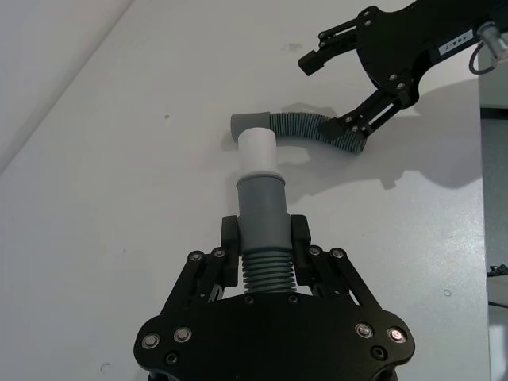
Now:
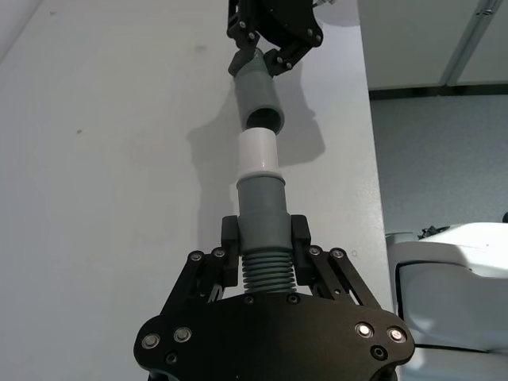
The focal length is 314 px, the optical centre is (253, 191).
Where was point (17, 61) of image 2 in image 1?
[116, 43]
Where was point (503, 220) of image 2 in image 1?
out of view
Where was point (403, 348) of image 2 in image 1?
on the gripper
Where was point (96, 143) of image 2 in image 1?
[178, 129]
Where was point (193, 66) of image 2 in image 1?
[281, 63]
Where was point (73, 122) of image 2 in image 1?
[159, 106]
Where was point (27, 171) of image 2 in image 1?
[113, 149]
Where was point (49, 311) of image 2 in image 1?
[120, 287]
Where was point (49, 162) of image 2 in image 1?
[133, 142]
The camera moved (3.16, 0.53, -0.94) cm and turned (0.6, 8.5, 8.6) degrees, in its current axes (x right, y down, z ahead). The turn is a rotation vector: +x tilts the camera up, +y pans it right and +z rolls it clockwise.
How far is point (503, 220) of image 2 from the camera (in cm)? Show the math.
Match in image 1: out of view, so can't triangulate
Depth ≈ 101.8 cm
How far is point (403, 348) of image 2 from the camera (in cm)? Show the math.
Match in image 1: it moves with the camera, so can't triangulate
Depth ≈ 10.2 cm
